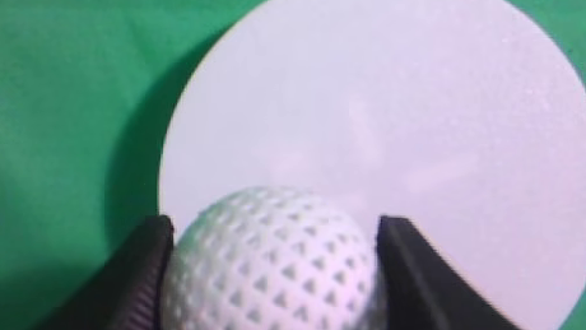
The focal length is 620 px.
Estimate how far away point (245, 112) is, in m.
0.170
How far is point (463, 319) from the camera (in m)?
0.083
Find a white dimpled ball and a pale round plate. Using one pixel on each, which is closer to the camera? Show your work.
White dimpled ball: at (274, 294), depth ~ 9.5 cm
Pale round plate: at (393, 91), depth ~ 17.0 cm
Compare the depths: 9.5 < 17.0
Answer: white dimpled ball
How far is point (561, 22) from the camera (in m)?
0.171
